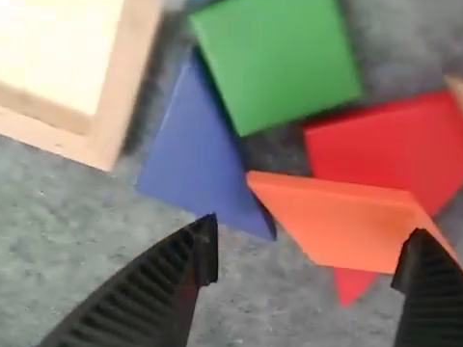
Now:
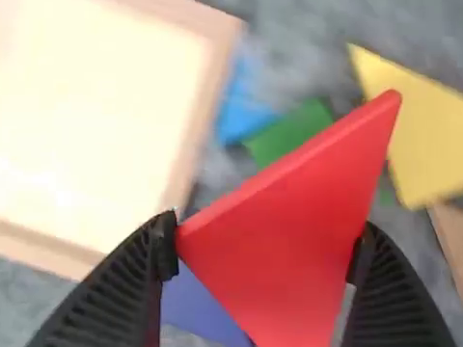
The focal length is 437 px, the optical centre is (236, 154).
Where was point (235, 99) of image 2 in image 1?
out of view
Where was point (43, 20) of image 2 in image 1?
out of view
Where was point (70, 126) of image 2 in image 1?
out of view
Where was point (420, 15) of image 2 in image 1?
out of view
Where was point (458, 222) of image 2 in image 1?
out of view
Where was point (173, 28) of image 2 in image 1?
out of view
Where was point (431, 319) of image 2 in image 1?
on the gripper
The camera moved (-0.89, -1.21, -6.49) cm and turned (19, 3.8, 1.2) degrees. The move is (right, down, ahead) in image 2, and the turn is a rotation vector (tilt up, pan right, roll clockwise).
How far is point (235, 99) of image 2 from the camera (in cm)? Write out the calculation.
Same point in image 1: out of view, so can't triangulate
Depth by eye ~ 17.6 cm
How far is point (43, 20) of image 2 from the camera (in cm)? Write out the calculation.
Same point in image 1: out of view, so can't triangulate
Depth by eye ~ 17.1 cm
